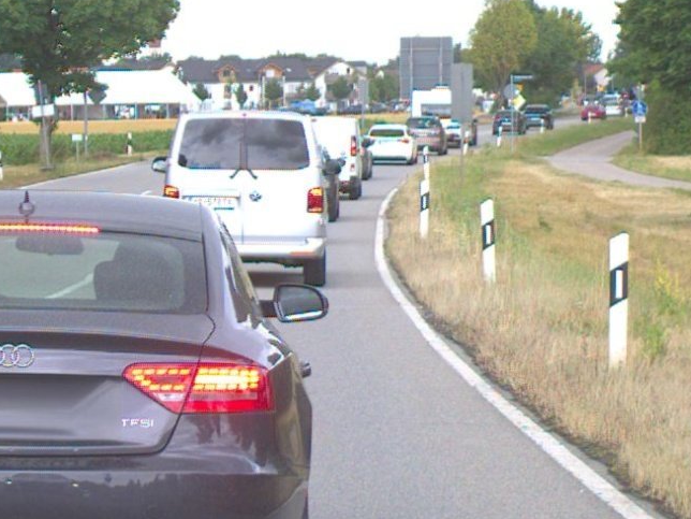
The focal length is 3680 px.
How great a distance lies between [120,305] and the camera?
10.7 metres

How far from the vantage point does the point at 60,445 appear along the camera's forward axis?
1028 centimetres

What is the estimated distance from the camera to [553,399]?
23.6 m

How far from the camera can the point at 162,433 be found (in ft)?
33.8

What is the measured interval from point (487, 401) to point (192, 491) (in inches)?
520

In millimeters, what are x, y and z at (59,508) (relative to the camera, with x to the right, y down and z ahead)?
(-784, 678, 10092)

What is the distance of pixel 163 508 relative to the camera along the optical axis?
10.2 metres

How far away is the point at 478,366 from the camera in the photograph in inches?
1058

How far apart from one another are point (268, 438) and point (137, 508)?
43 centimetres

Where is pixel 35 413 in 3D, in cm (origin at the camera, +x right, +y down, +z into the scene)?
(-86, 43, 1025)

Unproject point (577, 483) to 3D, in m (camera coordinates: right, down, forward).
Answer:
(1.10, 1.05, 17.57)

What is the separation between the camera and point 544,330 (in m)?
29.7

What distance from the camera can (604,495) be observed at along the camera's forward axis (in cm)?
1694

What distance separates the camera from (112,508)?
1014 cm
